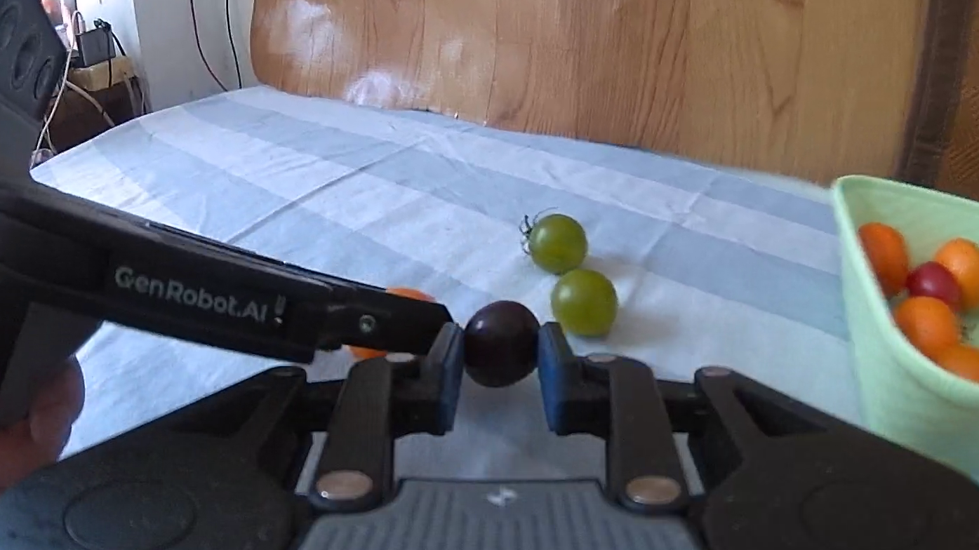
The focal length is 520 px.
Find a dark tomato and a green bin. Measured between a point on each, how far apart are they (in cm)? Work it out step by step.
Dark tomato: pixel (502, 342), depth ~ 13.1 cm
Green bin: pixel (890, 379), depth ~ 12.9 cm
Difference in the image plane ~ 12.8 cm
Depth difference = 13.1 - 12.9 = 0.2 cm
Straight-line distance = sqrt(difference in the image plane**2 + depth difference**2) = sqrt(12.8**2 + 0.2**2) = 12.8 cm
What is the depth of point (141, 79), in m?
0.64
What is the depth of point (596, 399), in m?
0.09
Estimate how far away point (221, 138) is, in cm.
44.6
